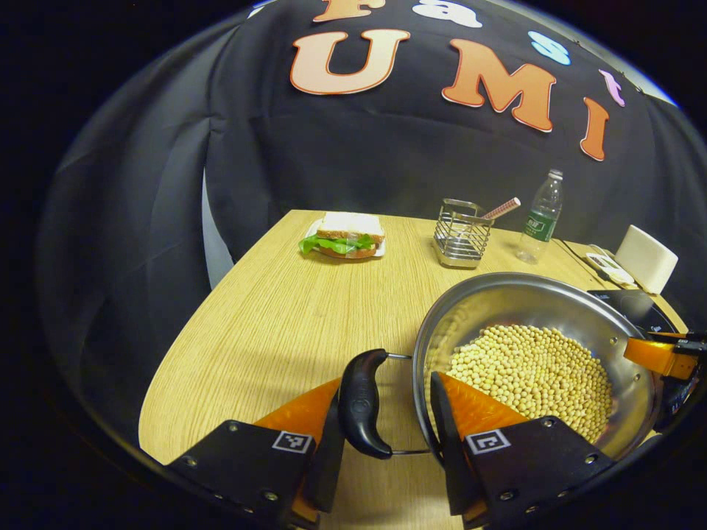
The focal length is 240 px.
Q: Please compute the straight-line distance between pixel (557, 231) and pixel (220, 410). I need it in centimetres.
A: Around 94.0 cm.
Q: distance from camera to pixel (557, 231) (centimetres)?
A: About 56.1 cm from the camera.
Q: When you look at this picture and think about how far things are from the camera, which would you say is nearer, pixel (510, 193) or pixel (521, 351)?
A: Pixel (521, 351), by the look of it.
Q: At what distance from the camera does pixel (385, 126) appear (centimetres)?
A: 48.3 cm from the camera.
Q: Is distance camera to pixel (465, 328) smaller than 10 cm?
A: Nope
Q: Which is closest to the camera between pixel (518, 182) and pixel (220, 410)?
A: That's pixel (220, 410).
Q: I want to know how far pixel (465, 328) is from pixel (518, 182). I need it in centimetres.
A: roughly 60.7 cm
